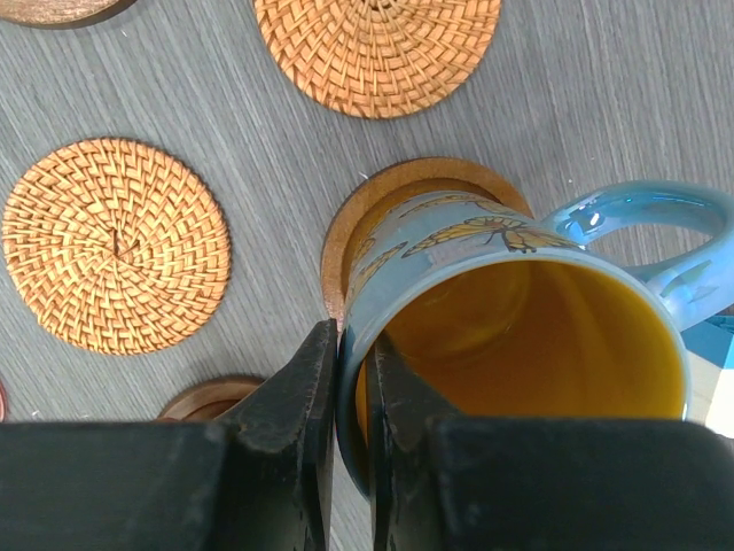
A grasp on the woven straw coaster at 116,238 requires a jaw opening of about 9.7 cm.
The z-distance from the camera to the blue mug is 17.7 cm.
The actual distance between the woven straw coaster at 116,238 and the blue mug at 535,330 is close to 17.9 cm.
